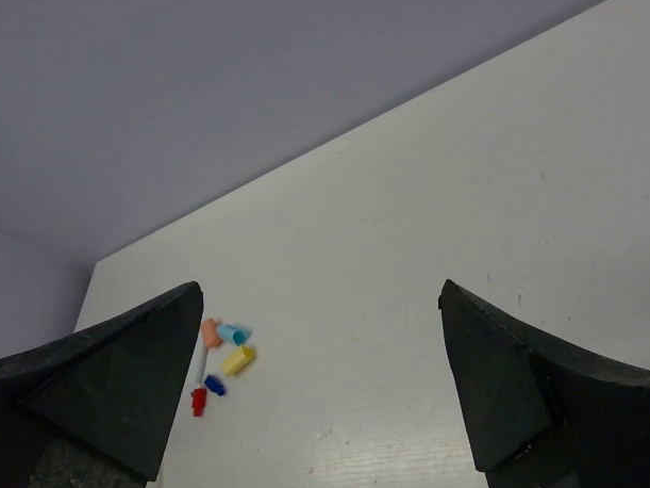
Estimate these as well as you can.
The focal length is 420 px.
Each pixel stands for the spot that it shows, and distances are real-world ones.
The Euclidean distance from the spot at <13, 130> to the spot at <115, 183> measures 6 inches.
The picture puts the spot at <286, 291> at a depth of 22 inches.
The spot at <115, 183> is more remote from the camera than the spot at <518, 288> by 14 inches.
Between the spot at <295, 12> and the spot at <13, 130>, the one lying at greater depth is the spot at <13, 130>.
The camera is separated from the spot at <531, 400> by 3 inches.
